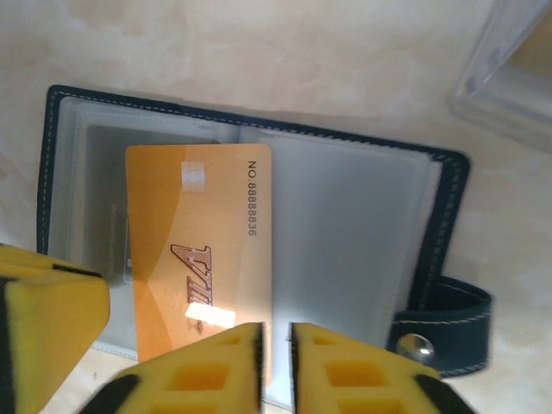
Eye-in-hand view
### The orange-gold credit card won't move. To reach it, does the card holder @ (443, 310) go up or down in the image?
up

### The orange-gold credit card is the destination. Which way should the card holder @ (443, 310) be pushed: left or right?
left

